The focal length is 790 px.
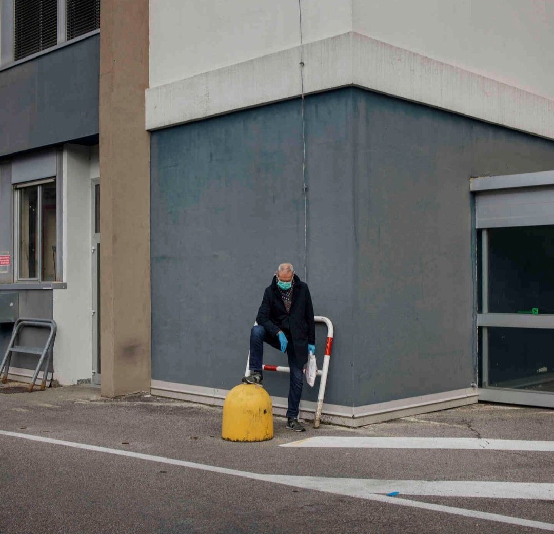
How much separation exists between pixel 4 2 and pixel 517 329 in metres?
10.8

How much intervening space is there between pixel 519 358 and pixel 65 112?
796cm

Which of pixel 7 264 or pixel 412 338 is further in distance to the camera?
pixel 7 264

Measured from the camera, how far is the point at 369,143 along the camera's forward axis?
9359 mm

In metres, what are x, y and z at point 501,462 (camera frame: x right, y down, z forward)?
(2.08, 1.81, 7.34)

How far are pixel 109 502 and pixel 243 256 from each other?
4.89 m

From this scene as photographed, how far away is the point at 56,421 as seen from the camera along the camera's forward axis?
381 inches

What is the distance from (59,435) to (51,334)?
3.92 metres

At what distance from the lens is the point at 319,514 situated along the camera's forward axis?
562 cm

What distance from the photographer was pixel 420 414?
9.94 m

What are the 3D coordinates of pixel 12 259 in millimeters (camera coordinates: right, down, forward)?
(-4719, -133, 14172)

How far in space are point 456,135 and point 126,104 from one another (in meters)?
4.71

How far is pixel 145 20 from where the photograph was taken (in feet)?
39.0

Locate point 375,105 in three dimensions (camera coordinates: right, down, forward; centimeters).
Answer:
(117, -193, 948)

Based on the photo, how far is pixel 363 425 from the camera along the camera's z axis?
9164 mm

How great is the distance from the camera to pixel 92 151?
13.3 meters

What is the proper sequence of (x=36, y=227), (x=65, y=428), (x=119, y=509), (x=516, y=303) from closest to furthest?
(x=119, y=509) < (x=65, y=428) < (x=516, y=303) < (x=36, y=227)

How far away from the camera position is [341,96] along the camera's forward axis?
9.30 meters

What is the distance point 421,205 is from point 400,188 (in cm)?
48

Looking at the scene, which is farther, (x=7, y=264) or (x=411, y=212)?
(x=7, y=264)

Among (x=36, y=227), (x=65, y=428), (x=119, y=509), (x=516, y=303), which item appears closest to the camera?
(x=119, y=509)

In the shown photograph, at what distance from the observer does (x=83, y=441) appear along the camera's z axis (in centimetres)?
838
